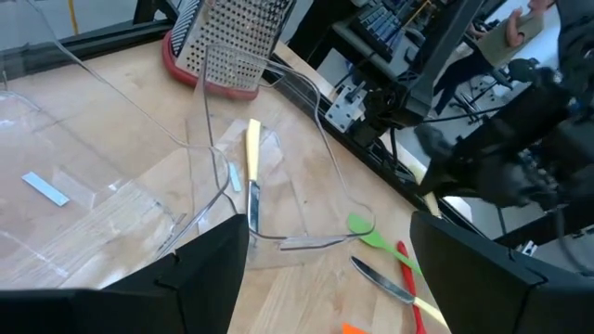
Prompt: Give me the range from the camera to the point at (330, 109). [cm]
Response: Roughly 58.4 centimeters

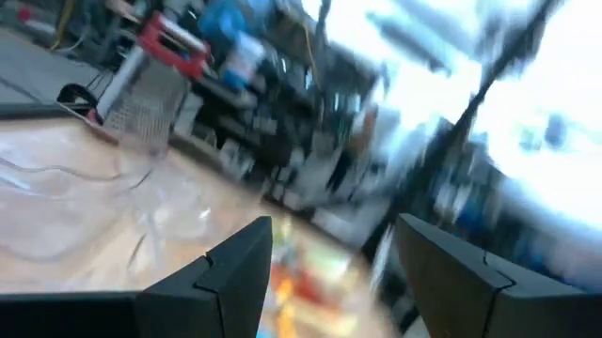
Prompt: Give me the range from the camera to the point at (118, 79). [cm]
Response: Roughly 56.9 centimeters

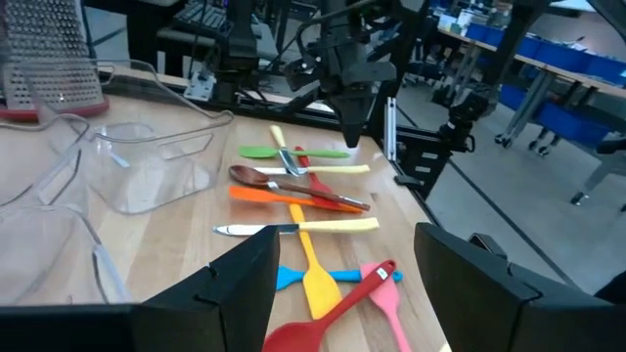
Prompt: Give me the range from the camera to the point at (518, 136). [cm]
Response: Roughly 413.0 centimeters

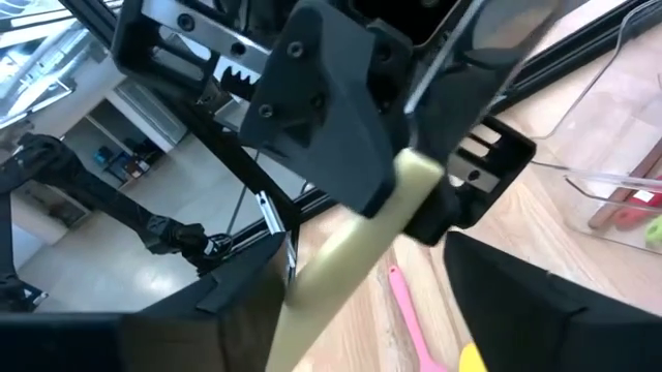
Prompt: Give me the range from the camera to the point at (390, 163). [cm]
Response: Roughly 8.3 centimeters

